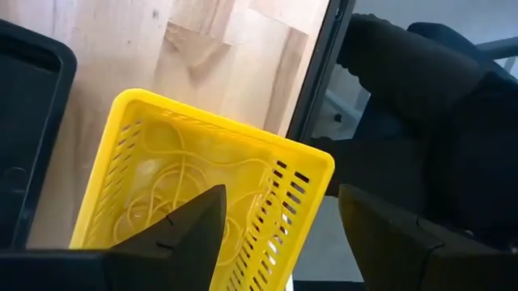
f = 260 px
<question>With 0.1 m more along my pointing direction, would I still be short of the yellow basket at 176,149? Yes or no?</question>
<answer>no</answer>
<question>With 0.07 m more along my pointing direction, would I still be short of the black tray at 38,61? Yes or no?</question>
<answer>no</answer>
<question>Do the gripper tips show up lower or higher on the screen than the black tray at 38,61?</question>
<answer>lower</answer>
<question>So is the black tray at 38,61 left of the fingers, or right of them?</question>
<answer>left</answer>
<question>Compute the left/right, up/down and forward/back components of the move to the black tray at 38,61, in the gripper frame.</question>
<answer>0.125 m to the left, 0.051 m up, 0.043 m forward</answer>
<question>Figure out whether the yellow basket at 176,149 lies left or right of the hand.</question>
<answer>left</answer>
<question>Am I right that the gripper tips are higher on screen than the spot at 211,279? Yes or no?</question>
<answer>yes</answer>
